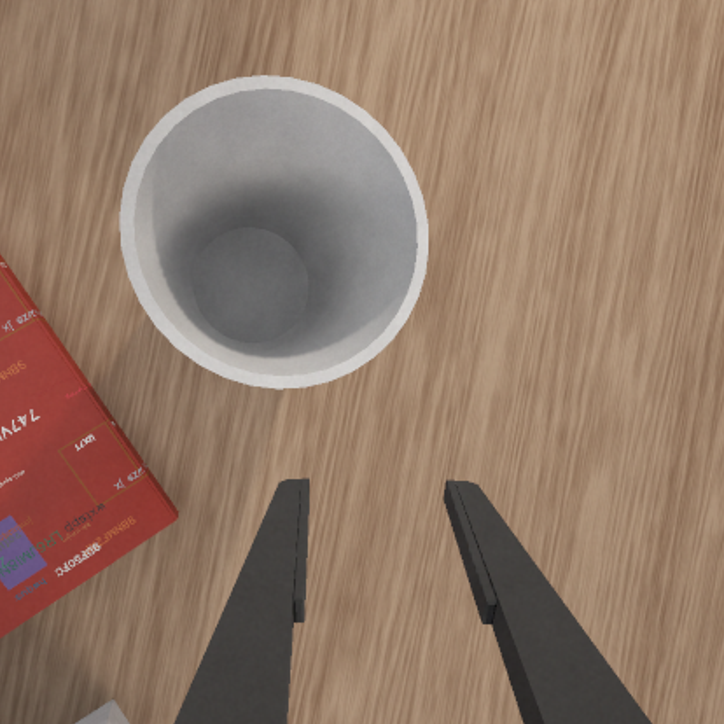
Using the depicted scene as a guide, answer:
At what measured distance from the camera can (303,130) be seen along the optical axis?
0.142m

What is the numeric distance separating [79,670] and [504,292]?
0.757 ft

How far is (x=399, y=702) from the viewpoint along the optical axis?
0.754 ft

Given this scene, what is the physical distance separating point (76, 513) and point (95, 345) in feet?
0.202

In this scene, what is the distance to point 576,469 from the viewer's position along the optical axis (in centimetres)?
25.5

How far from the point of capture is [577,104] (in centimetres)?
25.5

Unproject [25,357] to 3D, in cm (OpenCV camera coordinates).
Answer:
(-11.7, -0.1, 17.9)

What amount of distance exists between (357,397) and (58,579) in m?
0.130

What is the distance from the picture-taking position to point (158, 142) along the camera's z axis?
0.386 feet

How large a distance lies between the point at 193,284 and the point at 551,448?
0.570 ft

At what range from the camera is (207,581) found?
207 millimetres

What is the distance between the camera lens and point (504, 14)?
24.4cm

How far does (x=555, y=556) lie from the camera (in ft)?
0.826

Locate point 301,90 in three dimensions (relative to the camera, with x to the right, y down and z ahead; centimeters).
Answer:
(-1.4, -6.4, 12.7)
